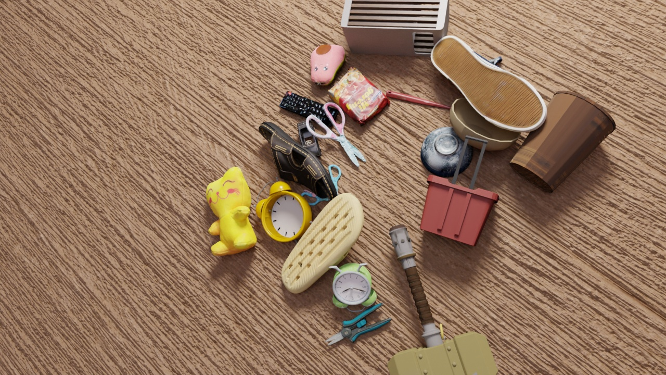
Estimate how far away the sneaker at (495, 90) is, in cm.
102.0
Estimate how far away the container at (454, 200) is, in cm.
97.3
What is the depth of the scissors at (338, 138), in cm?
110.8
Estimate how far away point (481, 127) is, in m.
0.985
